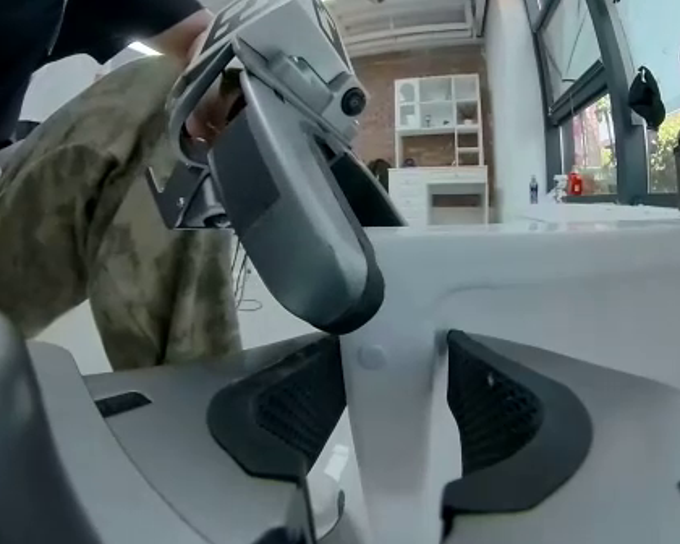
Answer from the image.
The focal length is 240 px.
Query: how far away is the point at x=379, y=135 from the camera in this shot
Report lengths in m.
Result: 2.78m
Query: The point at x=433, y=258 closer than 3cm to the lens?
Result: No
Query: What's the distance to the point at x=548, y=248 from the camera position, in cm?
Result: 7cm
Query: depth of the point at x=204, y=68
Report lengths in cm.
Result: 8cm
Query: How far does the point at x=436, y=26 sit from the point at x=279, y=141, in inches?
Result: 135in
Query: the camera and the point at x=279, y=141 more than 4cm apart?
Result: Yes
